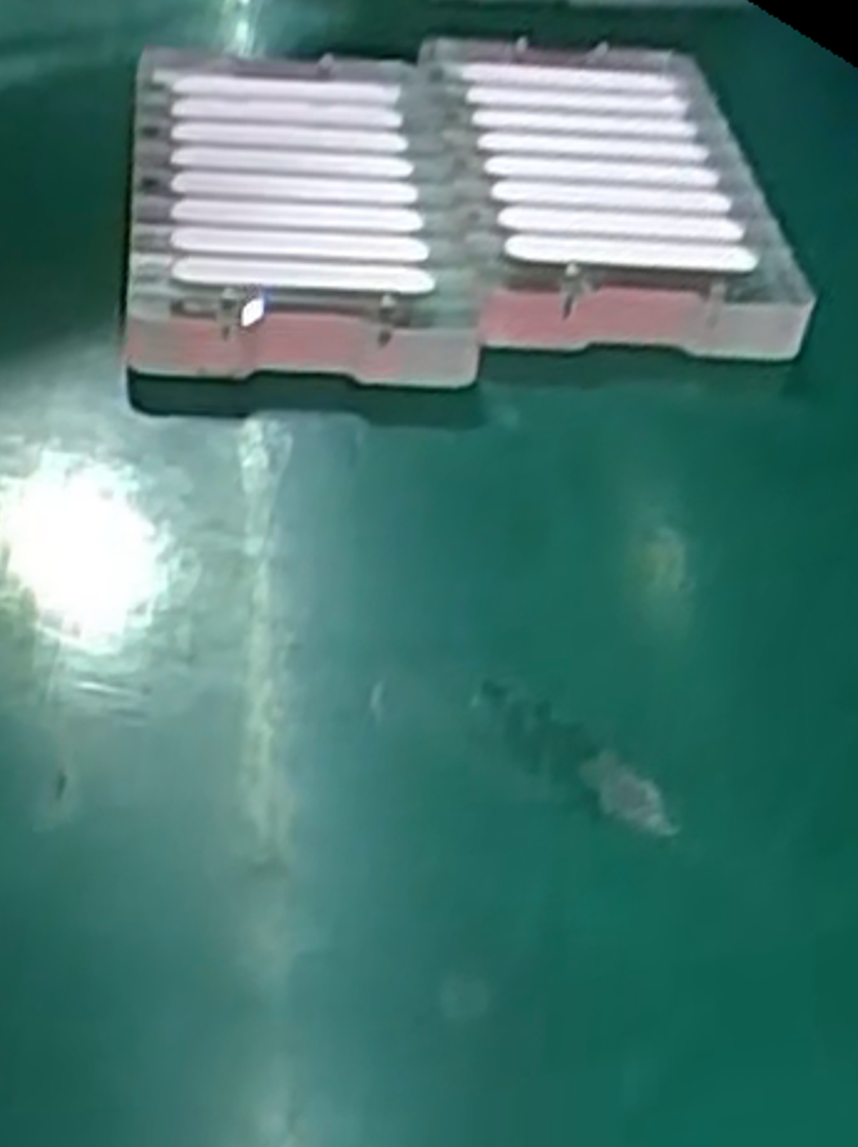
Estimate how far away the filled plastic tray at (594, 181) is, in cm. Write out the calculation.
Edge pixels: (423, 45), (796, 358)
True span ≈ 10.8 cm
Span in pixels = √((796 − 423)² + (358 − 45)²) = 487 px
Focal length ≈ 1770 px
Depth = focal length × true span ÷ span in pixels = 1770 × 10.8 ÷ 487 = 39.3 cm
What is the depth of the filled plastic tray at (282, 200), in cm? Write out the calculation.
Edge pixels: (126, 250), (470, 252)
True span ≈ 7.3 cm
Span in pixels = √((470 − 126)² + (252 − 250)²) = 344 px
Depth = focal length × true span ÷ span in pixels = 1770 × 7.3 ÷ 344 = 37.6 cm
